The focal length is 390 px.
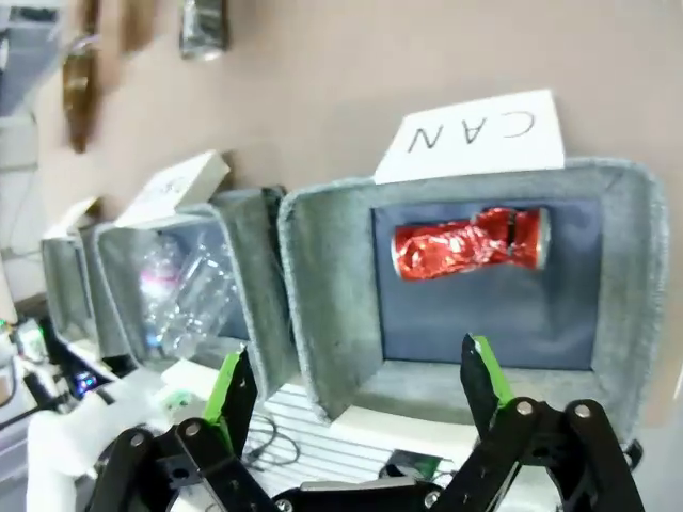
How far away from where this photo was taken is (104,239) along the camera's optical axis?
0.48m

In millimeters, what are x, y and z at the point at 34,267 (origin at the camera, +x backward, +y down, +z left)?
(-2107, 33, 2123)

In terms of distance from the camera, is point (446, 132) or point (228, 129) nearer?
point (446, 132)

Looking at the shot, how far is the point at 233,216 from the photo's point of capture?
348 millimetres

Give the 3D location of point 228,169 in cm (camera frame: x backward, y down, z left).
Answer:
(-43.9, -11.0, 13.3)

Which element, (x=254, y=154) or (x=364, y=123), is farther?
(x=254, y=154)

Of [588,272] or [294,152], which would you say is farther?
[294,152]

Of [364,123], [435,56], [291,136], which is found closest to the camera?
[435,56]

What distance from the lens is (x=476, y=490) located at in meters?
0.07

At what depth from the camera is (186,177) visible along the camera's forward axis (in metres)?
0.41

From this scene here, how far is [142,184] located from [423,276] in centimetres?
45.8

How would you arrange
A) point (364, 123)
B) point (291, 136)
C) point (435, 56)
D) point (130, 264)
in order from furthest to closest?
point (130, 264) > point (291, 136) > point (364, 123) > point (435, 56)

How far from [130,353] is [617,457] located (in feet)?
1.95

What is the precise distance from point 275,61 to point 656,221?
387 mm

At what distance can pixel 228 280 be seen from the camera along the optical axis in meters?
0.46

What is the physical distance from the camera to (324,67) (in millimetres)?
361

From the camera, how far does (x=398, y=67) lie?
329 mm

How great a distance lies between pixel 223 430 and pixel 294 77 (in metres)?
0.37

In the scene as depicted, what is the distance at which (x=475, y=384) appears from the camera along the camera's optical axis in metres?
0.12

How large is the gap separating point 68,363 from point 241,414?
205.6 cm

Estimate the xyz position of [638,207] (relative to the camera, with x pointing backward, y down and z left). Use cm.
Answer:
(-22.0, -3.9, -21.3)

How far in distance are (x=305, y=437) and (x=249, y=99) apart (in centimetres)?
61.3

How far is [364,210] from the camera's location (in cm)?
36.7
